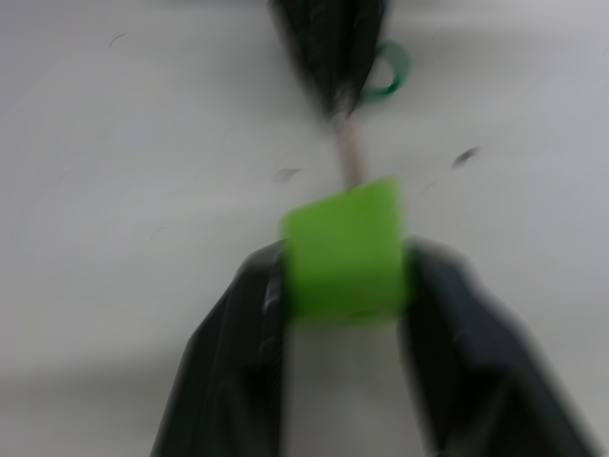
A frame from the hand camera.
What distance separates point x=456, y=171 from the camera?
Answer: Estimated at 0.120 m.
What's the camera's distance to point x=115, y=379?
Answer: 0.091 m.
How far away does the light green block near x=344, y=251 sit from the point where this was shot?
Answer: About 0.082 m.
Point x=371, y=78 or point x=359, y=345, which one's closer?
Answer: Should be point x=359, y=345.
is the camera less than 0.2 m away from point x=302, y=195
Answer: Yes.
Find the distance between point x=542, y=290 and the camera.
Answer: Approximately 0.110 m.
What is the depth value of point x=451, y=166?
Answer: About 0.121 m from the camera.
